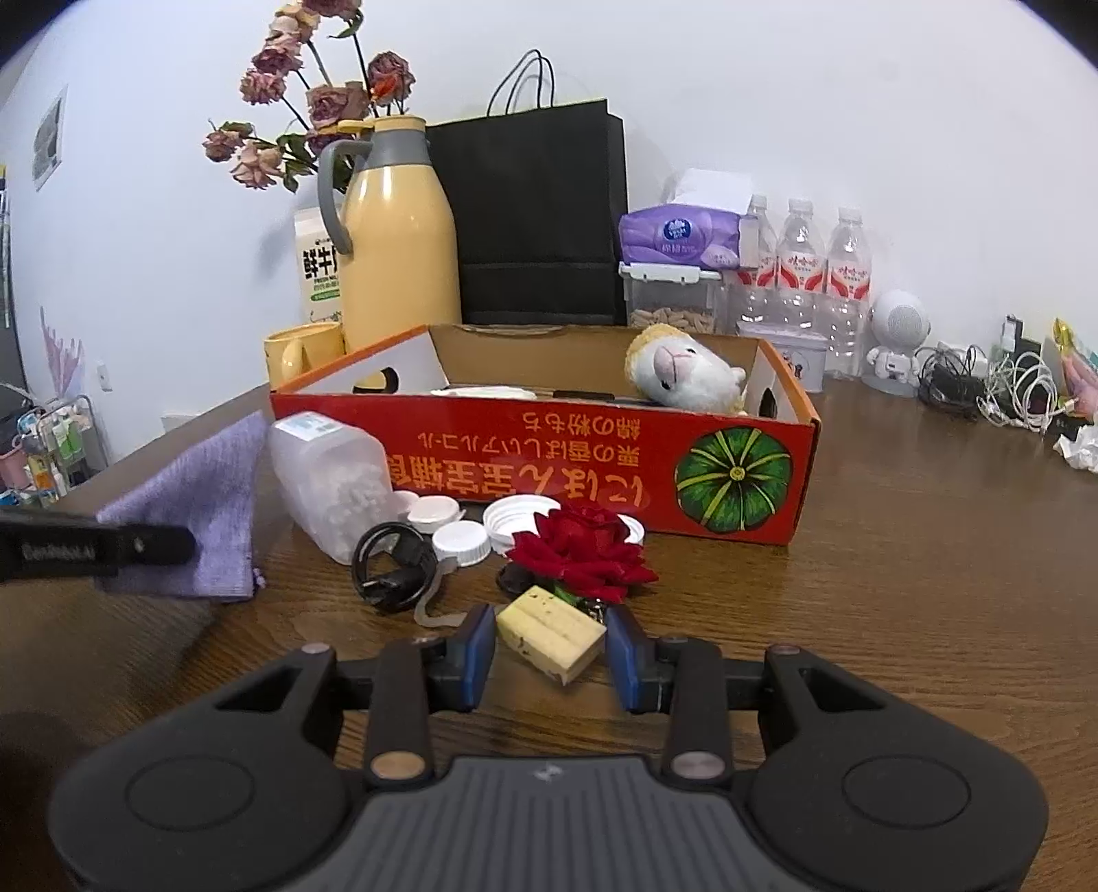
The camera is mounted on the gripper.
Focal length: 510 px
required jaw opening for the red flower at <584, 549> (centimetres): 5.5
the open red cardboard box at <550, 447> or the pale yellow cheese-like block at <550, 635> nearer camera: pale yellow cheese-like block
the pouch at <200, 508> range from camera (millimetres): 208
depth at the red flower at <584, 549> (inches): 8.0
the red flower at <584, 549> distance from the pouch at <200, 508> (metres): 0.186
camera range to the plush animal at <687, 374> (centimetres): 30.0
